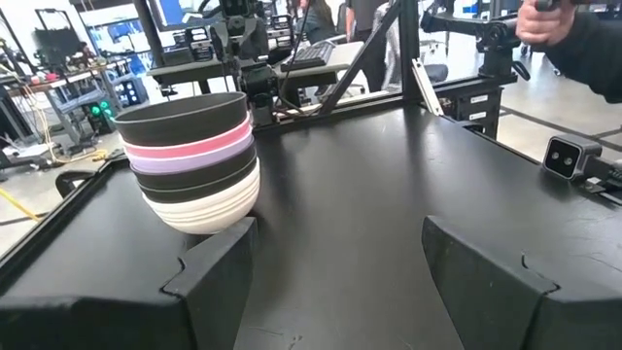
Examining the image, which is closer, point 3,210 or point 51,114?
point 3,210

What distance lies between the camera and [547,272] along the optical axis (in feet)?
0.217

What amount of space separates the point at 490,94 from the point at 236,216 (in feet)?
2.399

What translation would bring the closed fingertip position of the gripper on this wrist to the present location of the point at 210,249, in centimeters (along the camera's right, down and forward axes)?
(-3.6, -0.1, -3.1)

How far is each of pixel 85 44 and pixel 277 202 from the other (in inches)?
213.17

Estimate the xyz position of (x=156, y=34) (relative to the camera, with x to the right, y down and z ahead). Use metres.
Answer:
(-0.543, -0.498, 1.083)

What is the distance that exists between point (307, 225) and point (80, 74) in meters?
5.260

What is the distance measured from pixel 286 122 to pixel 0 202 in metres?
3.586

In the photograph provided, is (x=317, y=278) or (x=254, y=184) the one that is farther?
(x=254, y=184)

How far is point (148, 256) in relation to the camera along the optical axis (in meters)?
0.397

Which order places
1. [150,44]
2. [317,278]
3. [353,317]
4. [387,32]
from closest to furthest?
1. [353,317]
2. [317,278]
3. [387,32]
4. [150,44]

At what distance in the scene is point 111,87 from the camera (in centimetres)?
481.4

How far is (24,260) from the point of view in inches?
17.19

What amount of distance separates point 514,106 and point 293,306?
11.319ft

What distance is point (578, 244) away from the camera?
293mm

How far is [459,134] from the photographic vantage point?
0.554m

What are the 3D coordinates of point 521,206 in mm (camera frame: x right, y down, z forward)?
(238, 33, 356)

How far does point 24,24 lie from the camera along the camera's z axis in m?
3.770

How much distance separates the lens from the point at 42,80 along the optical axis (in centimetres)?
370.0

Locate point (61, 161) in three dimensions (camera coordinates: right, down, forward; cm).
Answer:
(-292.1, -18.7, 361.1)

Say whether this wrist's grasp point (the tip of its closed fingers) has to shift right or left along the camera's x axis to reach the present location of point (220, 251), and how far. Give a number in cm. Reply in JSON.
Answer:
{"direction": "left", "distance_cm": 3.3}

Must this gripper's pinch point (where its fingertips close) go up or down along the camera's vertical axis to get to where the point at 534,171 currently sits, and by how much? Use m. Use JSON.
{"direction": "up", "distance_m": 0.028}

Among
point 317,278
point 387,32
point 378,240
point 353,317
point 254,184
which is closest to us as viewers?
point 353,317

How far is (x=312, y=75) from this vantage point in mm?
1076

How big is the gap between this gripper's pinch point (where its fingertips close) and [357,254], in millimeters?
237

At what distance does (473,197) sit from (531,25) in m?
0.377
